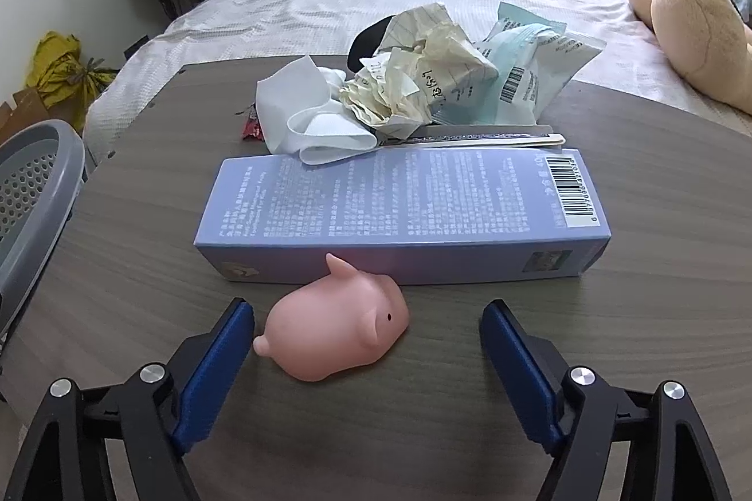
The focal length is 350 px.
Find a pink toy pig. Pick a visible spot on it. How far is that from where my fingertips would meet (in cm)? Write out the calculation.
Where the fingertips would meet: at (372, 307), depth ≈ 12.9 cm
Pink toy pig: at (345, 319), depth ≈ 10.2 cm
Ahead = object depth − fingertip depth = 10.2 − 12.9 = -2.7 cm
Right of the fingertips ≈ -0.8 cm
Down from the fingertips ≈ -0.4 cm
Straight-line distance = √(ahead² + right² + down²) = √((-2.7)² + (-0.8)² + (-0.4)²) = 2.8 cm
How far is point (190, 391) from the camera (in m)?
0.07
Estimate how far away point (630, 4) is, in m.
0.54
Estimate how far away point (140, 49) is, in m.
0.59
